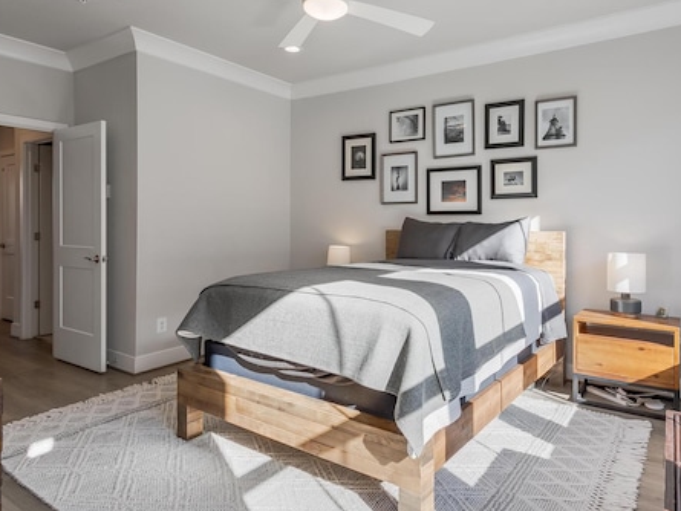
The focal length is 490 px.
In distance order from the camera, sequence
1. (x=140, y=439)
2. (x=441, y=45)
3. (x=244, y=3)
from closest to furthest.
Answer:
(x=140, y=439)
(x=244, y=3)
(x=441, y=45)

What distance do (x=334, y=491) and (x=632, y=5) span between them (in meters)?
3.48

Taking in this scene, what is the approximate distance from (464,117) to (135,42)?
2663mm

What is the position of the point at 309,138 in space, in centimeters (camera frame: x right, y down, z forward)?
(-31, -123, 510)

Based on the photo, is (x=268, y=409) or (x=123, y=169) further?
(x=123, y=169)

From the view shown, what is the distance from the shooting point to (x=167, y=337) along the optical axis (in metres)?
4.20

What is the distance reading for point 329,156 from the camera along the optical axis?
4.96 m

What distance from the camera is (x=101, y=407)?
10.5ft

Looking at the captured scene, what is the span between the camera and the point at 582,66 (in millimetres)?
3489

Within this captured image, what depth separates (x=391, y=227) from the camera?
4574 millimetres

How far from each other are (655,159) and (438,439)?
259 cm

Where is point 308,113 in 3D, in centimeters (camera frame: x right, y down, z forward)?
(-33, -149, 511)

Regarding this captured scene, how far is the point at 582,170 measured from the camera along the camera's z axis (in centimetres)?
351

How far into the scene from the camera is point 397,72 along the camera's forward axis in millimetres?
4412

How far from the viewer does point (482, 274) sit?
278 centimetres

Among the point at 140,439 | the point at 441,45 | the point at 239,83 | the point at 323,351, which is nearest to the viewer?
the point at 323,351

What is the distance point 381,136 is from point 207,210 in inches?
68.1

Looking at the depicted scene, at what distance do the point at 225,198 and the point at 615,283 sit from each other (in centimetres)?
328

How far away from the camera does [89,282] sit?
4.06m

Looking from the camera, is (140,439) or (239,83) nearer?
(140,439)

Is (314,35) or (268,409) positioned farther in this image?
(314,35)

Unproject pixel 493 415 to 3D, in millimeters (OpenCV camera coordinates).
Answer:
(758, 785, 2417)

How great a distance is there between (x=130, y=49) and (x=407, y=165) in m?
2.44
